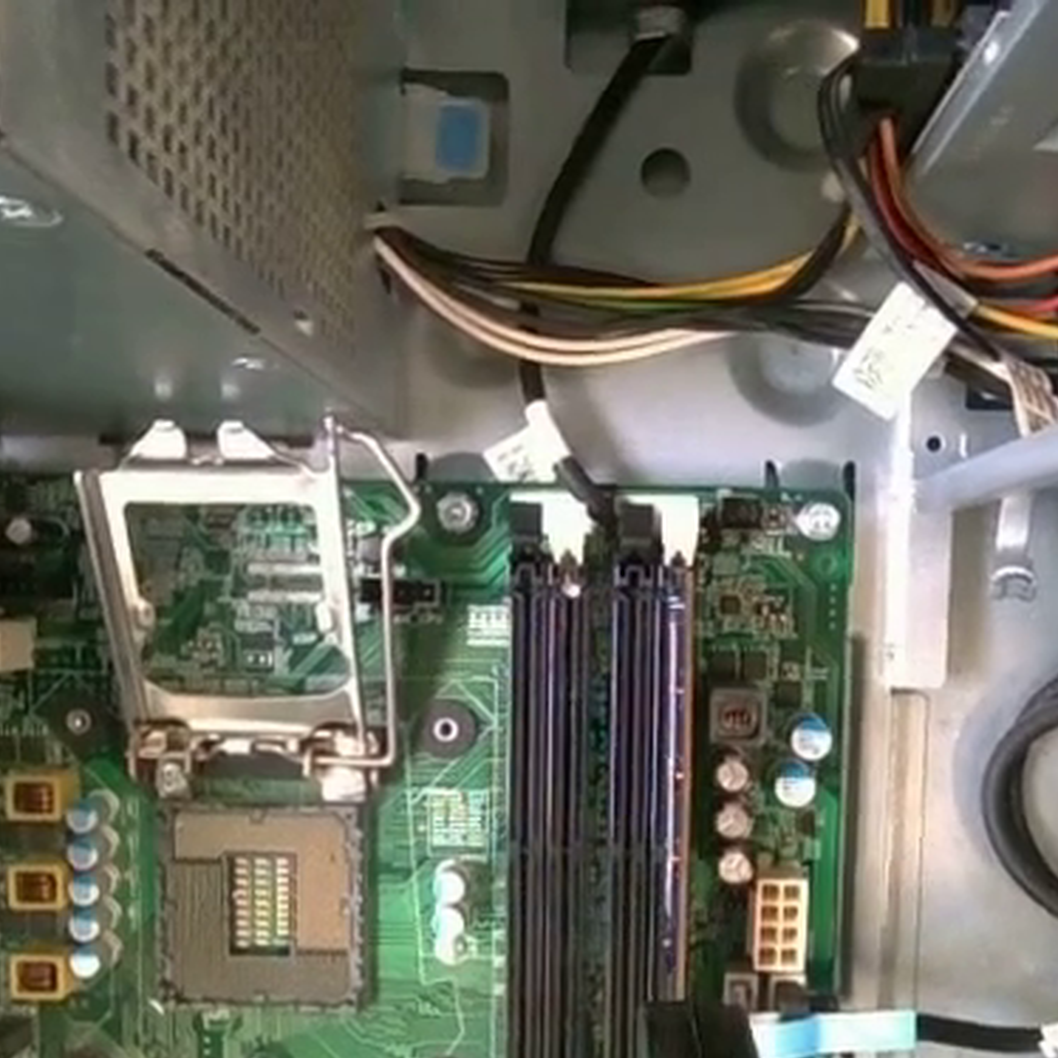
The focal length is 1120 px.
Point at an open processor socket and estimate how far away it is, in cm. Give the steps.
Position in the image: (264, 881)
Endpoints: (165, 905), (360, 905)
Span in pixels = 360 − 165 = 195 px
Real span ≈ 4.0 cm
Depth = focal length × real span ÷ span in pixels = 1120 × 4.0 ÷ 195 = 23.0 cm
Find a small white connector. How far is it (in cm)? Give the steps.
Position in the image: (776, 917)
Endpoints: (779, 878), (779, 977)
Span in pixels = 977 − 878 = 99 px
Real span ≈ 2.0 cm
Depth = focal length × real span ÷ span in pixels = 1120 × 2.0 ÷ 99 = 22.6 cm
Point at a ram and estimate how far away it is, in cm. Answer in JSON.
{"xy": [674, 793], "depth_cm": 21.2}
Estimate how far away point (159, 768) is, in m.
0.226
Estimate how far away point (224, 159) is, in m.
0.127
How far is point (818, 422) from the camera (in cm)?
23.2
